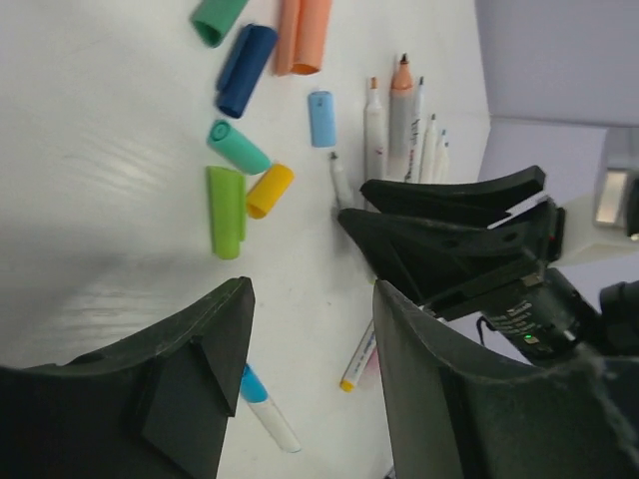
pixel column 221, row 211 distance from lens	170 mm
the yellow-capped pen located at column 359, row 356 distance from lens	382 mm
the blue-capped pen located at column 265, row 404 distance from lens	236 mm
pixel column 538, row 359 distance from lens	254 mm
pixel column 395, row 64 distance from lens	315 mm
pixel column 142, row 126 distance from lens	134 mm
